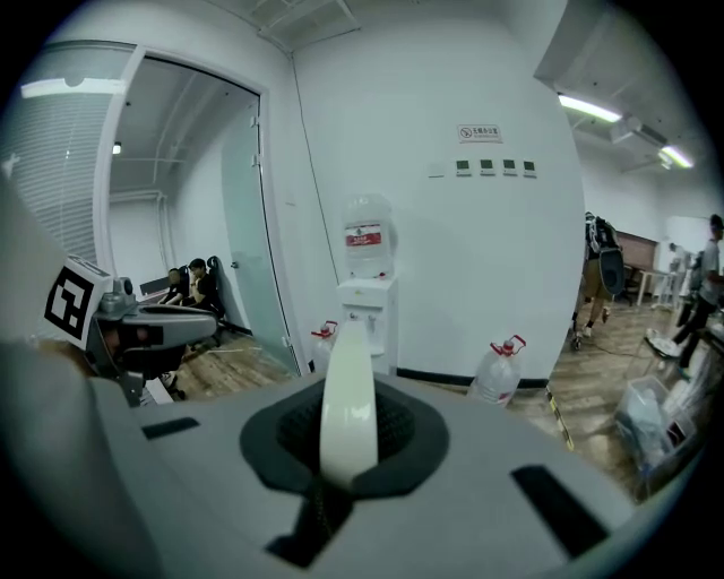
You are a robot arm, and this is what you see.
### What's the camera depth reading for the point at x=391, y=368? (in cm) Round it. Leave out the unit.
107

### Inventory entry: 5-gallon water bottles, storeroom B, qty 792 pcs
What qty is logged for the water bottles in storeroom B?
792 pcs

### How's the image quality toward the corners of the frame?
Dark, with heavy fisheye vignetting.

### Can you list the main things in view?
A water dispenser with a big bottle on top, water jugs with red handles, a glass door, wall switches or panels, a clear bin and several people.

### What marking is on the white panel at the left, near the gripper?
It has a black-and-white square fiducial-style marker.

